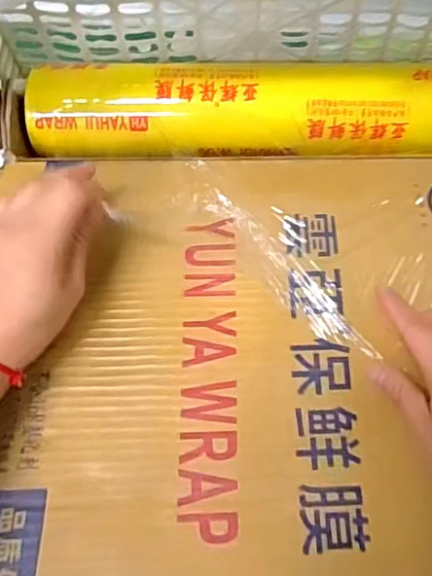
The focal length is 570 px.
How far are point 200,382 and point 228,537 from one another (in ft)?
0.30

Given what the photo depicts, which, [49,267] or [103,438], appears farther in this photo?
[103,438]

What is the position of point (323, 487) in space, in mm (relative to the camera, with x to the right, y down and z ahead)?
(68, 122, 381)

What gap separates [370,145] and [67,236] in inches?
11.26

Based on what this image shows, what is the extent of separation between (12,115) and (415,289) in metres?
0.35

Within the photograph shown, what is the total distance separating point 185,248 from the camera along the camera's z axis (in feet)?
1.41

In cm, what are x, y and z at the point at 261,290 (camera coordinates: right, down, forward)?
(3.3, 0.0, 42.0)

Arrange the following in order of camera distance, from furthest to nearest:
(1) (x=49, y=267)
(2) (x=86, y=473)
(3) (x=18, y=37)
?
(3) (x=18, y=37), (2) (x=86, y=473), (1) (x=49, y=267)

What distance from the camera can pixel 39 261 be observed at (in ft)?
1.13

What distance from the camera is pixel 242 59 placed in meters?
0.56

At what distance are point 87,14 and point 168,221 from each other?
227mm

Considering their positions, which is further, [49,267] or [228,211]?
[228,211]

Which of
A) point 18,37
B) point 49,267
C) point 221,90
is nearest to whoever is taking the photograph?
point 49,267

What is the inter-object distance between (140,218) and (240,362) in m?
0.13

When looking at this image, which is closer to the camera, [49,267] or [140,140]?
[49,267]

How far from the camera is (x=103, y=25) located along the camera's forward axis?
1.699 feet

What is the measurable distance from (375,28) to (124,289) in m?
0.35

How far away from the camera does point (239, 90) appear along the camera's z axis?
0.48 metres

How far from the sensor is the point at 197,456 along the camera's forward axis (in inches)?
15.36

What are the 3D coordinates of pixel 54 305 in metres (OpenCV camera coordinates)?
(-0.094, 0.008, 0.357)

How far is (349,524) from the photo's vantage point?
37.3 centimetres

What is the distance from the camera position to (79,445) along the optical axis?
394 millimetres

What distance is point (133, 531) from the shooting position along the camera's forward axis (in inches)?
14.81
